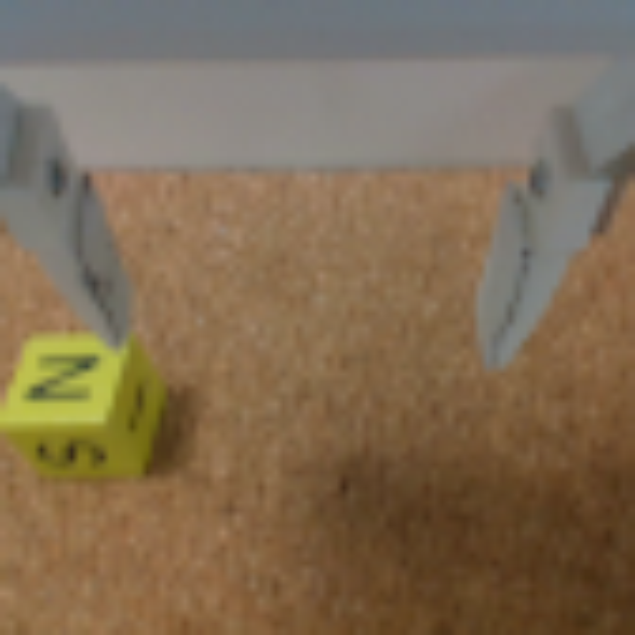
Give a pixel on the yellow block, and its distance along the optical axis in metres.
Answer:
[79,411], 0.234 metres

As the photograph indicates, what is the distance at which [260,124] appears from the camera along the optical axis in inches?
12.94

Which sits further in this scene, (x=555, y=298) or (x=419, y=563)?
(x=555, y=298)

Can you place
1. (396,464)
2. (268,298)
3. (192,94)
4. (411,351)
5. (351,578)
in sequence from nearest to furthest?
1. (351,578)
2. (396,464)
3. (411,351)
4. (268,298)
5. (192,94)

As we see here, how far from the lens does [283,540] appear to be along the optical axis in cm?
23.9

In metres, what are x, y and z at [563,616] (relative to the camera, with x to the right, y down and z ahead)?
(0.064, 0.080, 0.216)

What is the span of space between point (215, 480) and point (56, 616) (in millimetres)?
59

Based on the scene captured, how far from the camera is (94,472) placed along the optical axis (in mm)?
256

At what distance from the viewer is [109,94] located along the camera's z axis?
32.7 centimetres

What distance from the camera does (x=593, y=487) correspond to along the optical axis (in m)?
0.237

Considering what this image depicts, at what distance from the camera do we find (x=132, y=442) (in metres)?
0.249

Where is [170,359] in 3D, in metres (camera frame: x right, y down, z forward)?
(-0.056, 0.015, 0.288)

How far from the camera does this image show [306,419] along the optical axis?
10.40 inches

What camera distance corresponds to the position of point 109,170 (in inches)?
13.98

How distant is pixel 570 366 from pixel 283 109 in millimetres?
152

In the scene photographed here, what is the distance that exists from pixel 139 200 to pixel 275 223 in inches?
2.48

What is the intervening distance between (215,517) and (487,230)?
0.148 meters
